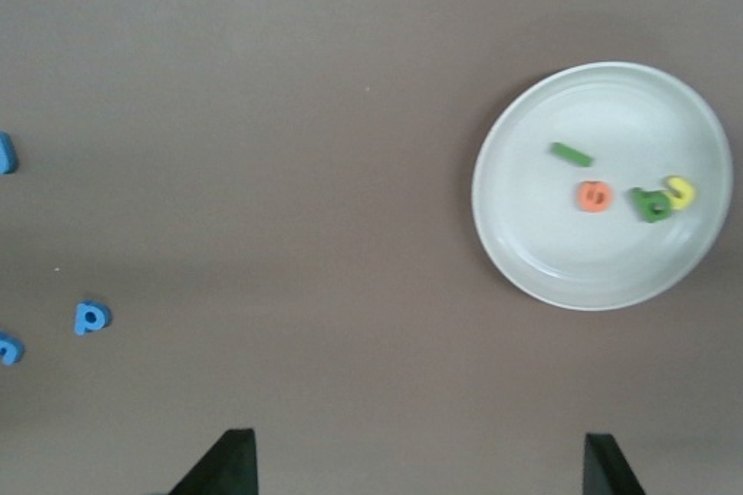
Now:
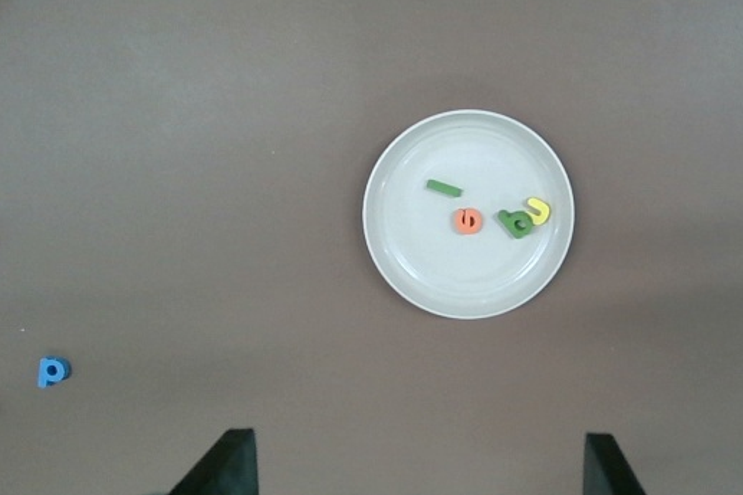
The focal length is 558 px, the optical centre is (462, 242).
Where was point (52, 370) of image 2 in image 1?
[91, 317]
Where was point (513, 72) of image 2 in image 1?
[681, 17]
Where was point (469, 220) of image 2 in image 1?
[596, 196]
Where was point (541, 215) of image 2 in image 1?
[682, 198]
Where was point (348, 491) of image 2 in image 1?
[411, 472]
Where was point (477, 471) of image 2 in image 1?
[555, 465]
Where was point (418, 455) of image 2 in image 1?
[494, 443]
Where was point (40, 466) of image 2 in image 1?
[77, 415]
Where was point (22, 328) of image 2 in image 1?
[56, 267]
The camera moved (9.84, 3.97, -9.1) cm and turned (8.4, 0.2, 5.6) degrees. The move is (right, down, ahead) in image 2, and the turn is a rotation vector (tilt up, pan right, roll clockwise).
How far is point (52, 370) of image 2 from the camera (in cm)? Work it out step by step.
Same point in image 1: (91, 317)
Lens distortion: small
Corrected for the turn = (91, 317) rotated by (-8.4, -0.2, -5.6) degrees = (88, 441)
Shift in y = 441 − 370 = 71 px
Pixels from centre = 441 − 242 = 199 px
Depth = (focal length × move down − pixels from centre × move ahead) / shift = (558 × 3.97 − 199 × (-9.1)) / 71 = (2215.26 − (-1810.9)) / 71 = 4026.16 / 71 = 56.7 cm
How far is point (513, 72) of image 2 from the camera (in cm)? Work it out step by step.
Same point in image 1: (681, 17)
Lens distortion: small
Corrected for the turn = (681, 17) rotated by (-8.4, -0.2, -5.6) degrees = (650, 89)
Shift in x = 650 − 513 = 137 px
Pixels from centre = 650 − 462 = 188 px
Depth = (focal length × move right − pixels from centre × move ahead) / shift = (558 × 9.84 − 188 × (-9.1)) / 137 = (5490.72 − (-1710.8)) / 137 = 7201.52 / 137 = 52.6 cm
